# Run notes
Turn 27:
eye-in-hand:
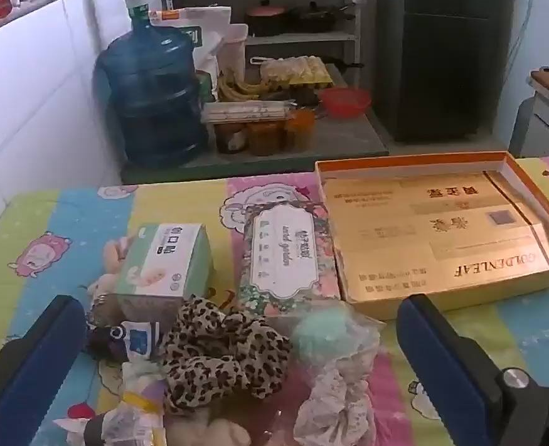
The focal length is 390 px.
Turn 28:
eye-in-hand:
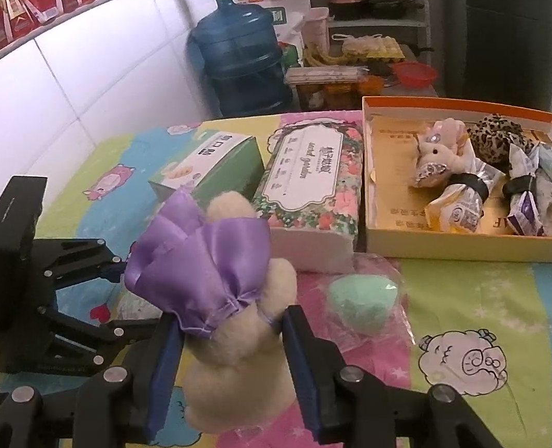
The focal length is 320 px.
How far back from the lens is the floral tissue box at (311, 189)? 23.7 centimeters
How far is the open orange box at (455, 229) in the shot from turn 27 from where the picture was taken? 41.9 centimeters
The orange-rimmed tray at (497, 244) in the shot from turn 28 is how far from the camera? 20.8 centimeters
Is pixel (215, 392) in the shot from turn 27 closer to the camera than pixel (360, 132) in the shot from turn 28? Yes
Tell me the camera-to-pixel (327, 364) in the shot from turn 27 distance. 24.2 centimeters
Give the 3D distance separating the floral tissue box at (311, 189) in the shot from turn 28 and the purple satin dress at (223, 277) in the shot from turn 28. 14.3 centimeters
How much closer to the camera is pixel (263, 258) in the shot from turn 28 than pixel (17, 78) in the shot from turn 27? 42.8 centimeters
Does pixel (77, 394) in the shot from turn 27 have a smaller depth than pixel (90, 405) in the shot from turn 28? No
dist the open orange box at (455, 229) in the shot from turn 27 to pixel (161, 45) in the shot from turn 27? 84.0 centimeters
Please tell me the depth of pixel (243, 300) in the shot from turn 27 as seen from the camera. 31.0 centimeters
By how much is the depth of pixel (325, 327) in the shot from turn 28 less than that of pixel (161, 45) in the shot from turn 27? 67.2 centimeters
